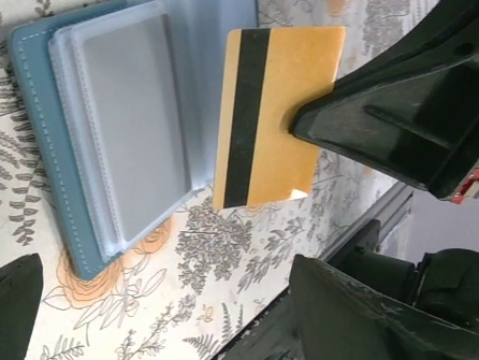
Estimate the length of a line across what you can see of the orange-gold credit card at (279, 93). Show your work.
Physical span: about 8.2 cm
Endpoints: (270, 202), (286, 28)
Apparent span = sqrt((286 - 270)^2 + (202 - 28)^2) = 175 px
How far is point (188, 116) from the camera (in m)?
0.22
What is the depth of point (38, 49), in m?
0.15
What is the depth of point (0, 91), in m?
0.15
